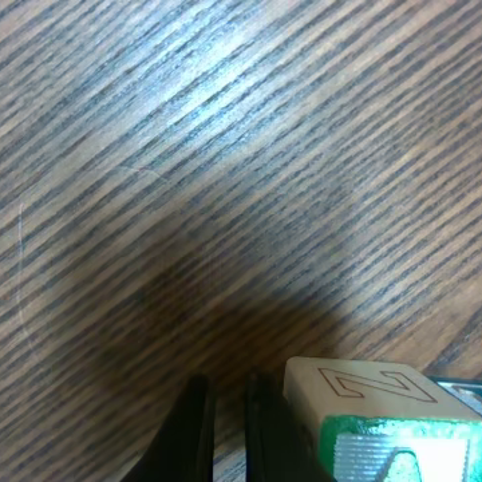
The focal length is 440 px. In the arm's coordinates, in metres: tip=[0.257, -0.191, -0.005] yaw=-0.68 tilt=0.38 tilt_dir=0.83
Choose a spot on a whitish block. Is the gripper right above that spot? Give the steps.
Whitish block: at (394, 433)
Spot straight below the gripper: (220, 386)
Gap right in the image ~ 0.028 m
Gap up in the image ~ 0.006 m, ignoring height (the point only appears below the landing spot because of the viewpoint)
Image right, in the arm's axes = (cos(yaw), sin(yaw)) = (cos(-0.68), sin(-0.68)) = (0.778, -0.629)
Image up, in the arm's axes = (-sin(yaw), cos(yaw)) = (0.629, 0.778)
Move = gap right * image right + gap up * image up = 0.028 * (0.778, -0.629) + 0.006 * (0.629, 0.778) = (0.026, -0.013) m
Target = tip + move = (0.257, -0.191) + (0.026, -0.013) = (0.283, -0.204) m
Distance to move = sqrt(0.026**2 + (-0.013)**2) = 0.029 m
Lined up (within 0.02 m)? 0.029 >= 0.02, so no
